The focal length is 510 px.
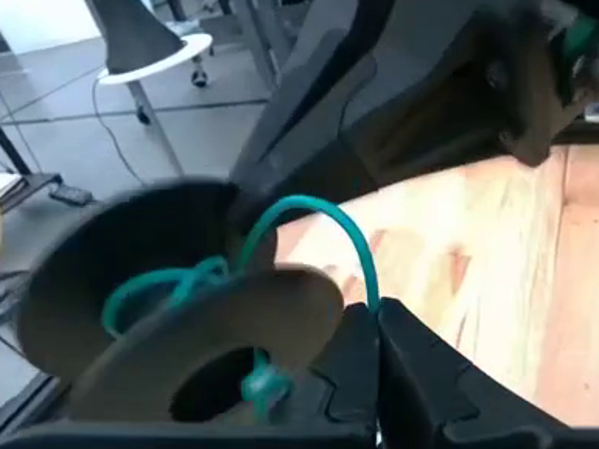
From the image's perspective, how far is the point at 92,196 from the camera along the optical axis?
2575 mm

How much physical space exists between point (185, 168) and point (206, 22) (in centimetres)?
123.7

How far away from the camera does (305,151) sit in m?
0.114

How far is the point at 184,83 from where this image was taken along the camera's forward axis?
3.698m

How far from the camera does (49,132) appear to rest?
12.124 feet

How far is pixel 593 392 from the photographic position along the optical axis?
0.754 ft

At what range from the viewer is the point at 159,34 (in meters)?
1.659

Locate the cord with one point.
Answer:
(358,240)

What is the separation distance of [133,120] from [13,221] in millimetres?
1104

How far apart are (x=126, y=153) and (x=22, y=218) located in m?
0.648

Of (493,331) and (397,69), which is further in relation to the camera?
(493,331)

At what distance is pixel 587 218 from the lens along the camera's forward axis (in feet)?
1.076

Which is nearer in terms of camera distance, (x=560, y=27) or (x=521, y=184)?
(x=560, y=27)

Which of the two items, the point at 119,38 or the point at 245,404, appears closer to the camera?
the point at 245,404

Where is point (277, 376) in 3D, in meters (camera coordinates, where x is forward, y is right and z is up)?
(0.113, -0.005, -0.034)

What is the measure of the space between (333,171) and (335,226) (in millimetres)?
293

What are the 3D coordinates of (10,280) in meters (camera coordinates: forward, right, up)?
(2.113, -1.175, -0.230)

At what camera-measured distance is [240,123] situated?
2.806 meters
